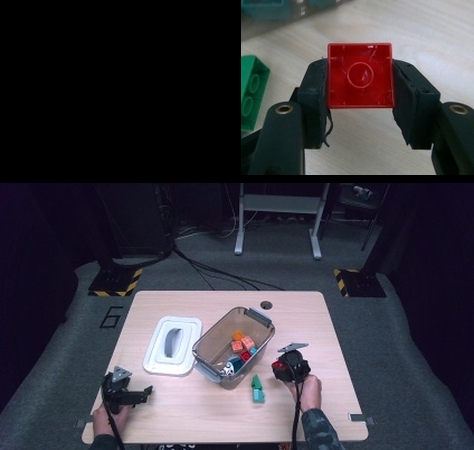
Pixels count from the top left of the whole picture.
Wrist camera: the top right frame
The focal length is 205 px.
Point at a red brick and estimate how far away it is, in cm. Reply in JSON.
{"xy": [359, 76], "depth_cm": 9.8}
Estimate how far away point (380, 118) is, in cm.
15.1
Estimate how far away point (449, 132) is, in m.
0.062
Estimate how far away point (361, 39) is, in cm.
17.2
